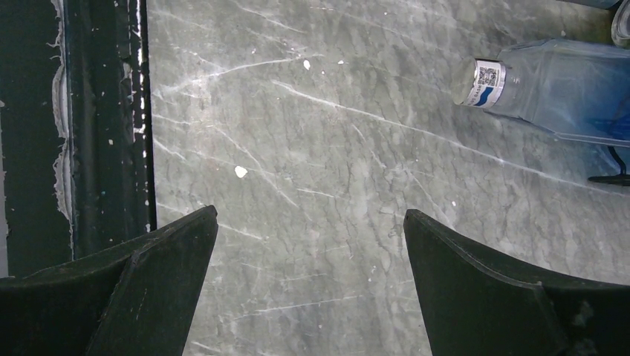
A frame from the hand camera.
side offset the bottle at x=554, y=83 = Right 15 cm.
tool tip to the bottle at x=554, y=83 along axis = 9 cm.
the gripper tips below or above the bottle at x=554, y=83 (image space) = Below.
